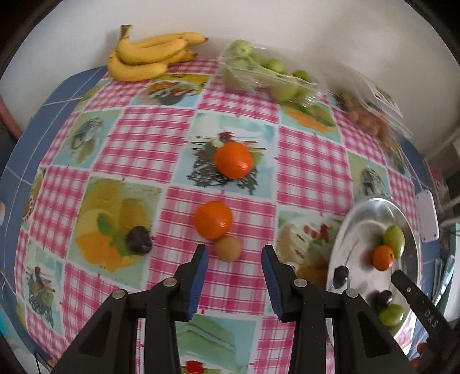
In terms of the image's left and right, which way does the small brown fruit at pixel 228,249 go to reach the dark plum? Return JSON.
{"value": "left"}
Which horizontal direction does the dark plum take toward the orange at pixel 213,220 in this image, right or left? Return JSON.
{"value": "right"}
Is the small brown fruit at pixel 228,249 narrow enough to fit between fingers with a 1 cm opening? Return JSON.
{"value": false}
